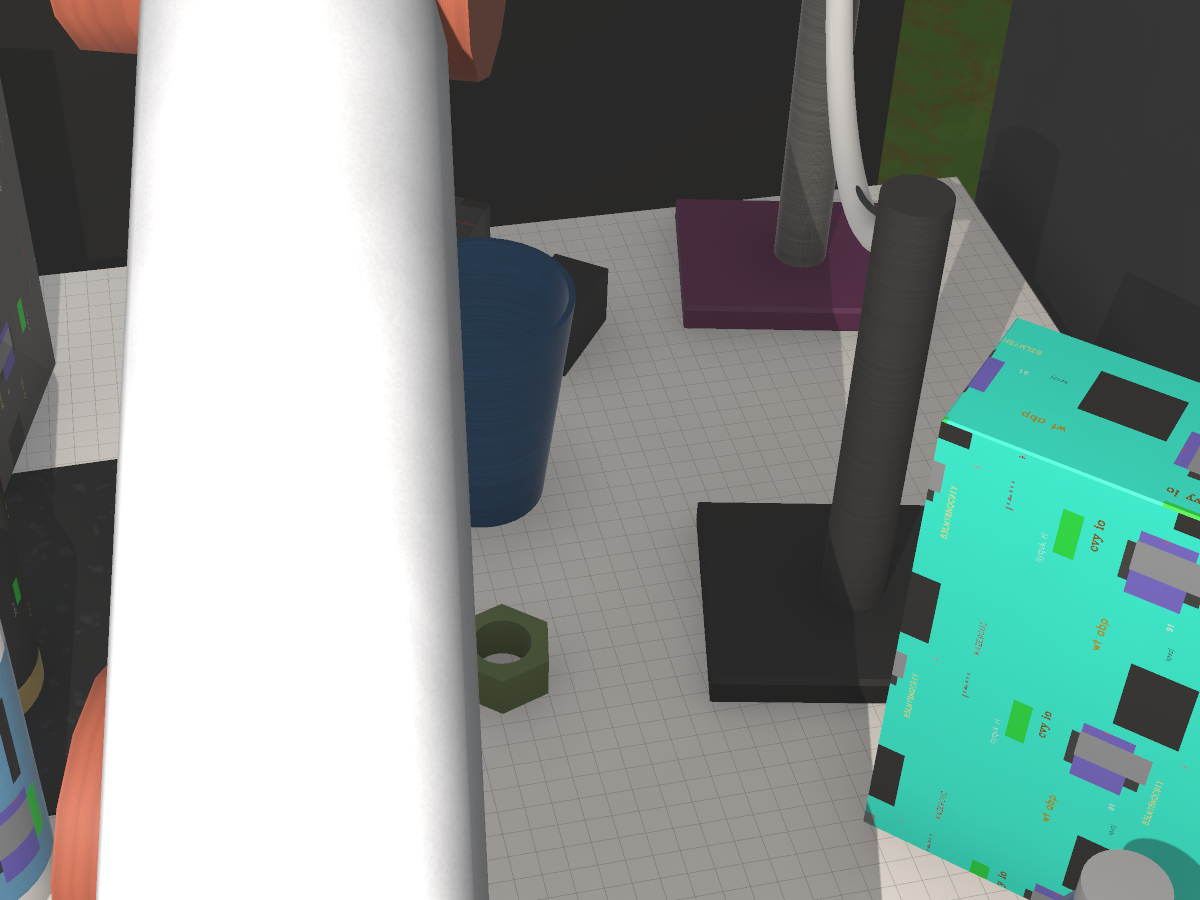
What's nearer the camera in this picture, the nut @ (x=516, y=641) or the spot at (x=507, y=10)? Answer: The nut @ (x=516, y=641).
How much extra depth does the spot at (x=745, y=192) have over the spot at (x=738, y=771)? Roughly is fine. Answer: 19 inches.
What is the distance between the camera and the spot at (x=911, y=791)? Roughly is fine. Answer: 30 inches.
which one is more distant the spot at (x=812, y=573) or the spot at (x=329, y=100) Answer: The spot at (x=812, y=573).
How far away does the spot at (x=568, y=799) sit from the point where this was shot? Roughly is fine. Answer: 31 inches.
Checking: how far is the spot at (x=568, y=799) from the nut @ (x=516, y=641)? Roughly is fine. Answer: 3 inches.
